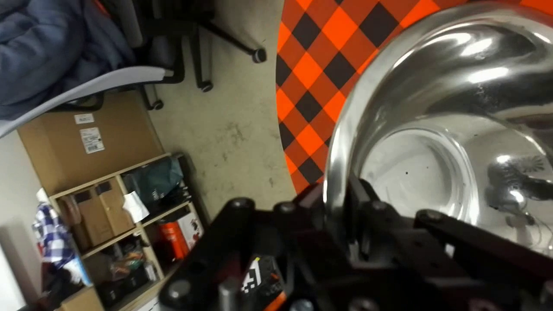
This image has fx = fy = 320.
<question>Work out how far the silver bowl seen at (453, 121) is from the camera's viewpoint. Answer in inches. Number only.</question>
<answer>9</answer>
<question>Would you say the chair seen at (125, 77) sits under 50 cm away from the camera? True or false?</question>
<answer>False</answer>
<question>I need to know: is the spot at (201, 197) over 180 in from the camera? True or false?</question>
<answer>False</answer>
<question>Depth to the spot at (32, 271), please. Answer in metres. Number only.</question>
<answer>2.00</answer>
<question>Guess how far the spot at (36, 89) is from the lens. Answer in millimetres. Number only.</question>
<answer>943</answer>
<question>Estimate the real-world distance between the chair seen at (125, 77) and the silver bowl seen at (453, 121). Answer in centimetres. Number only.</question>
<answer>121</answer>
